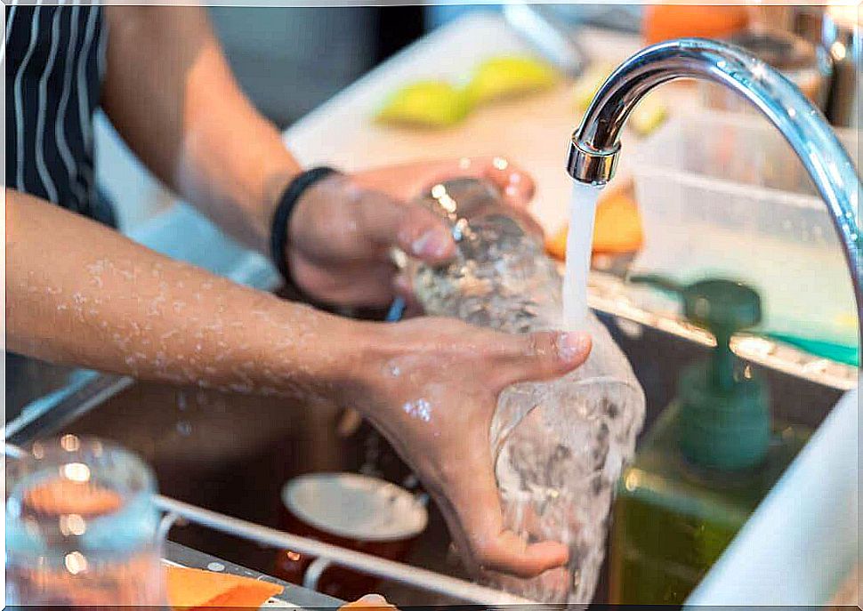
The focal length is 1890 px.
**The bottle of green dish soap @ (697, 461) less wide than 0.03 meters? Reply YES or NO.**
NO

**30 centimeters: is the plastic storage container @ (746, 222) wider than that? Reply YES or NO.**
NO

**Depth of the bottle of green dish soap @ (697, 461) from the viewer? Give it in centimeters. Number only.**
104.4

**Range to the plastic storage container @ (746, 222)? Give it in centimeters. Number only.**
116.6

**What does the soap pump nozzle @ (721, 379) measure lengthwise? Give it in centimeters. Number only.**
10.6

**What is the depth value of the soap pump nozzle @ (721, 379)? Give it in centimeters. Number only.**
105.9

